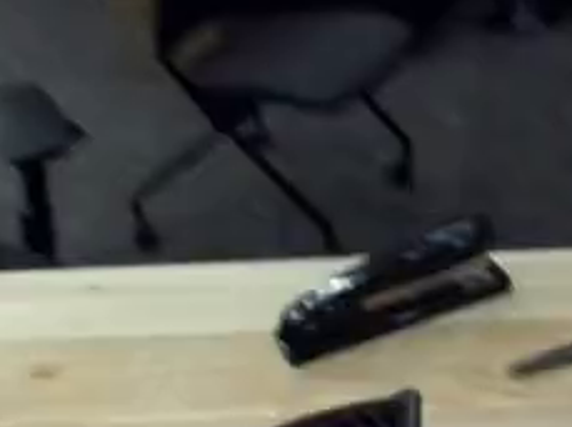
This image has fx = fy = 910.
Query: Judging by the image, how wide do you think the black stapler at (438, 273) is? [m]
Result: Close to 0.058 meters.
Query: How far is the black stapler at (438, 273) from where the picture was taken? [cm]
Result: Somewhere near 67.3 centimeters.
